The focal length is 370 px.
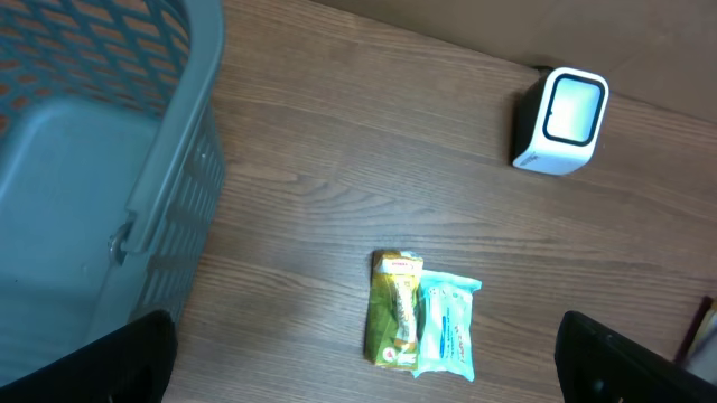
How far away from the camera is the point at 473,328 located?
0.473m

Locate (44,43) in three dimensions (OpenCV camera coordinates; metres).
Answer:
(-0.269, -0.136, 0.307)

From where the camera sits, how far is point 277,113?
18.98 inches

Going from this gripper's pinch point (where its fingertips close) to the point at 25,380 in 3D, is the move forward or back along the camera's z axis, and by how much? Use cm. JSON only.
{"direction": "back", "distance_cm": 3.3}

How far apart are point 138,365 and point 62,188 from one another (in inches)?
17.41

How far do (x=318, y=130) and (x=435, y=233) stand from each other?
0.682 ft

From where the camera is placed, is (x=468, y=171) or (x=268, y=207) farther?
(x=468, y=171)

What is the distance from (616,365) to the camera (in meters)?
0.069

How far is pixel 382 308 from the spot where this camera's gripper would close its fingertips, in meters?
0.355

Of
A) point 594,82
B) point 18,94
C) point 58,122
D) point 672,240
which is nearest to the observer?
point 18,94

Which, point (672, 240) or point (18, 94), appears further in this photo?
point (672, 240)

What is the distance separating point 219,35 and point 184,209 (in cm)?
14.9

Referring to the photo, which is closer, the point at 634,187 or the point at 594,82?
the point at 594,82

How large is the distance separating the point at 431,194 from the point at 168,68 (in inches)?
13.30

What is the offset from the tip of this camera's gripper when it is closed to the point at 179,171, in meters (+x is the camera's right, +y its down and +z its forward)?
(-0.091, -0.049, 0.090)

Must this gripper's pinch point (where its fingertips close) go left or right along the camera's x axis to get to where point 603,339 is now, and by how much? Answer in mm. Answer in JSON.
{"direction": "right", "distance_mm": 50}

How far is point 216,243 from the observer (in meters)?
0.443

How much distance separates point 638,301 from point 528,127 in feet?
0.983

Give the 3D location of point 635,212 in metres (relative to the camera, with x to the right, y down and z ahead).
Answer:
(0.413, 0.015, 0.539)

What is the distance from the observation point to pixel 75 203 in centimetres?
41.1

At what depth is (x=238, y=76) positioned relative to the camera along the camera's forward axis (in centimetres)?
48.2

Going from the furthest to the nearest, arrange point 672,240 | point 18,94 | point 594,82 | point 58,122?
point 672,240
point 594,82
point 58,122
point 18,94

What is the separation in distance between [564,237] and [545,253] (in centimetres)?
3.9

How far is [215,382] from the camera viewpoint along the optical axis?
1.372 ft

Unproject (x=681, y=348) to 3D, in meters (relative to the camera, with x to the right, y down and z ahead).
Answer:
(0.458, 0.208, 0.513)

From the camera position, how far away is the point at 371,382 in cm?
44.4

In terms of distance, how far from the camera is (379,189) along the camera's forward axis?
19.11 inches
